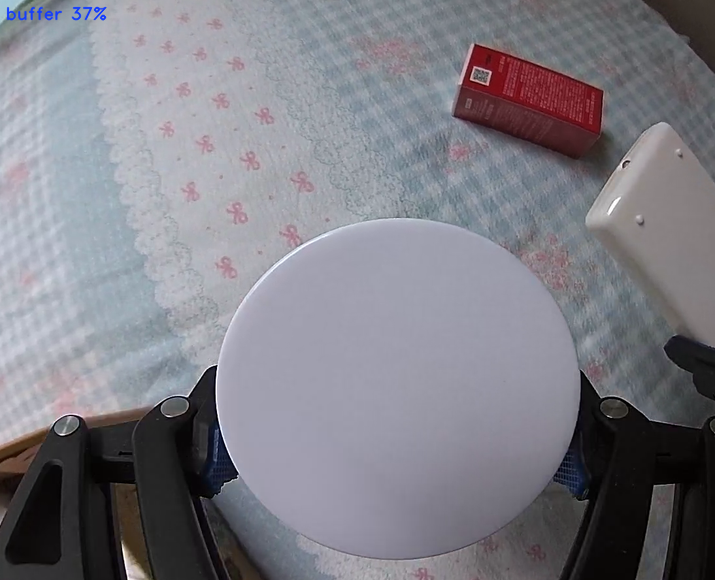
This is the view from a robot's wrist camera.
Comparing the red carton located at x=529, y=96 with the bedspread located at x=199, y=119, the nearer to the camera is the red carton.
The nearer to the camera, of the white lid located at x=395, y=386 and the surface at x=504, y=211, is the white lid located at x=395, y=386.
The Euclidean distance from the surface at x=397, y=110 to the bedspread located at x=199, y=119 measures 15 centimeters.
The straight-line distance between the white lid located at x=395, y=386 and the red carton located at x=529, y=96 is 24 centimeters.
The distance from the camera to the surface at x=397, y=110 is 27 centimeters.
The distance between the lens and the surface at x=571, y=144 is 25 centimeters.
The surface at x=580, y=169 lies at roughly 26 centimeters from the camera.
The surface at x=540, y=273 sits 25 centimeters from the camera.
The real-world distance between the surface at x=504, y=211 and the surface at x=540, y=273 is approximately 5 centimeters.
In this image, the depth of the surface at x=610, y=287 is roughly 25 centimeters.
